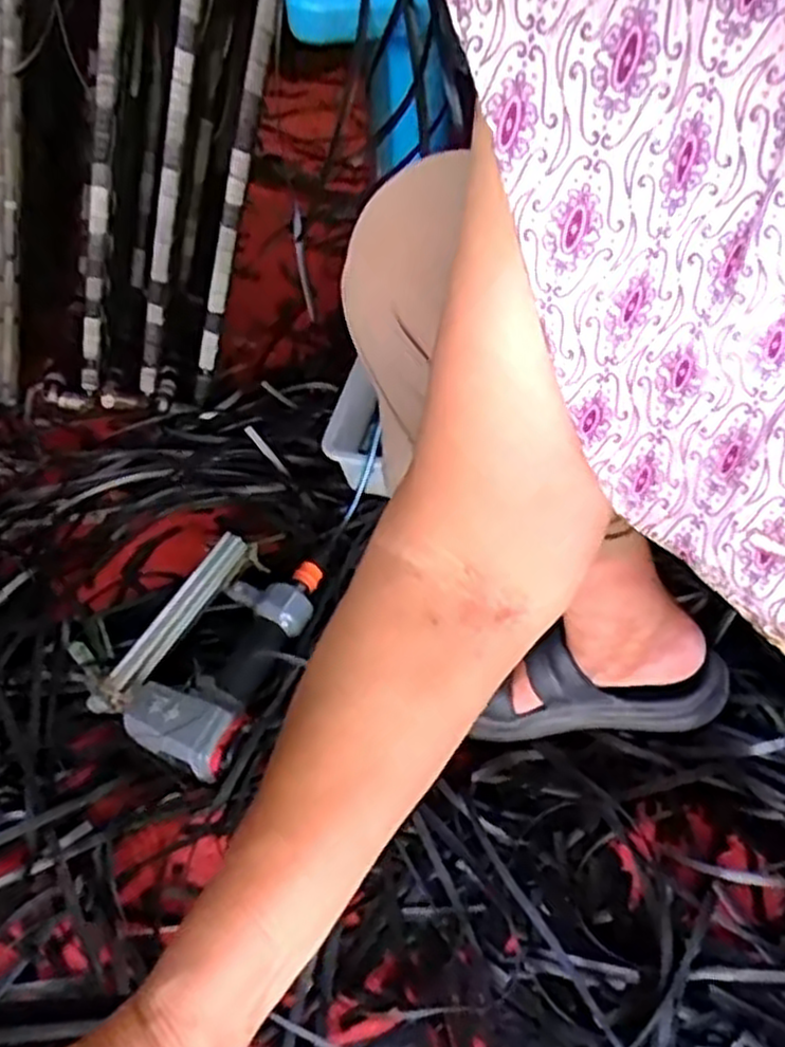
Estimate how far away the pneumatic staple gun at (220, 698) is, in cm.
77.6
